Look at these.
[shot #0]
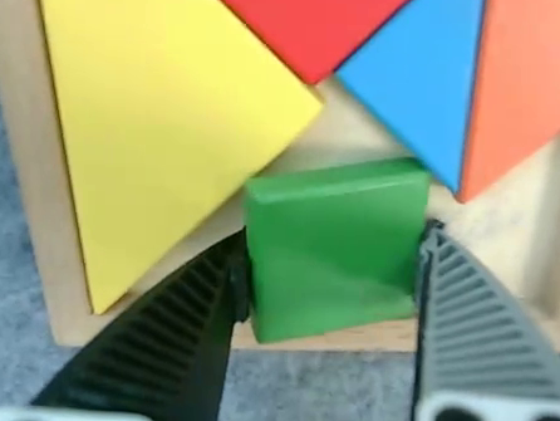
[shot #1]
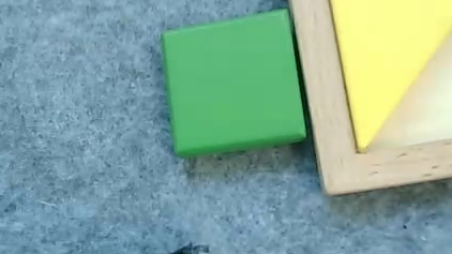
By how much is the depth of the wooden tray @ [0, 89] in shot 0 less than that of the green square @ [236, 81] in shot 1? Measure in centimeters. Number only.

2.2

